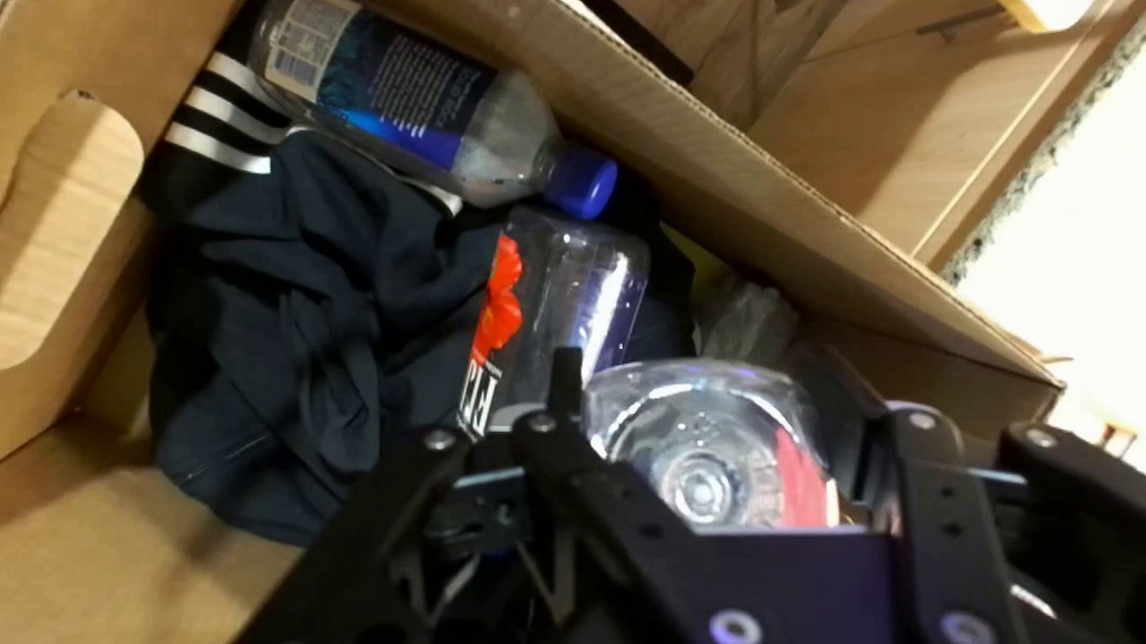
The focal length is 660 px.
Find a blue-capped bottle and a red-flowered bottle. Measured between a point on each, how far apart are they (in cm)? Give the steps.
Blue-capped bottle: pixel (403, 107), depth ≈ 28.7 cm
Red-flowered bottle: pixel (573, 286), depth ≈ 29.5 cm
Gap across the image ≈ 10.8 cm
Depth gap = 29.5 - 28.7 = 0.8 cm
Total distance = sqrt(gap across the image^2 + depth gap^2) = sqrt(10.8^2 + 0.8^2) = 10.8 cm
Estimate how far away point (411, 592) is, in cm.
9.5
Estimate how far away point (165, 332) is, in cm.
38.9
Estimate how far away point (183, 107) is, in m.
0.308
